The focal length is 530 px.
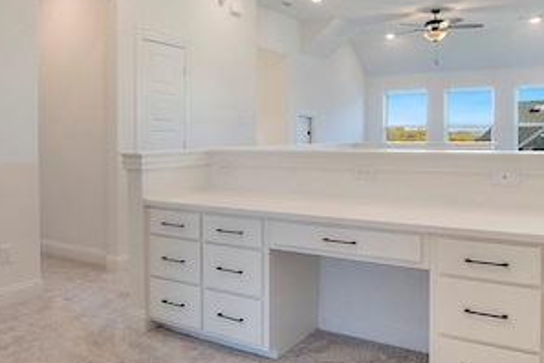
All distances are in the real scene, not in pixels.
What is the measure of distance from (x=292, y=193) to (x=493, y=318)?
4.35 feet

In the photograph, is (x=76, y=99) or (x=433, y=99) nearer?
(x=76, y=99)

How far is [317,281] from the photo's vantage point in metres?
3.19

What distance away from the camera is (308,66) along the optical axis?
943cm

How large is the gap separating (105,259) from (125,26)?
2048 millimetres

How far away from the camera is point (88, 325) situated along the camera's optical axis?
3.18 meters

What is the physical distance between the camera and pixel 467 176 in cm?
278

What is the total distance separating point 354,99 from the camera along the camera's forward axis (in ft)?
38.5

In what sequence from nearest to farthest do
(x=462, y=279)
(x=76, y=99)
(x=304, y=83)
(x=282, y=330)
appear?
1. (x=462, y=279)
2. (x=282, y=330)
3. (x=76, y=99)
4. (x=304, y=83)

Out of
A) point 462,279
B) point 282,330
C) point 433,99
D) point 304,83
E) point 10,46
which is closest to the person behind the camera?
point 462,279

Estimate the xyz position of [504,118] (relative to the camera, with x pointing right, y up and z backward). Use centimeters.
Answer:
(477, 138, -1167)

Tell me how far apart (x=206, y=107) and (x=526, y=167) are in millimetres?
3609

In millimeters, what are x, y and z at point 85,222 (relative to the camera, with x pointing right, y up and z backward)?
(-1719, -368, -4739)

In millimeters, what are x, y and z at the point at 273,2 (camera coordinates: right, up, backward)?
(5, 2603, -7553)

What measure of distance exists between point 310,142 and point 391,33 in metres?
2.72

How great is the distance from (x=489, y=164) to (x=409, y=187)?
40 cm

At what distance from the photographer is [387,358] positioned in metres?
2.88

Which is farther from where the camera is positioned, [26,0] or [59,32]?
[59,32]

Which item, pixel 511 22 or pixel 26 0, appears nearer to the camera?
pixel 26 0

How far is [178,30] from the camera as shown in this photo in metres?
5.13

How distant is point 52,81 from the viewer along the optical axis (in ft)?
16.0

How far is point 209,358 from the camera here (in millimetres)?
2775

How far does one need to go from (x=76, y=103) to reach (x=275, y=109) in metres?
4.45
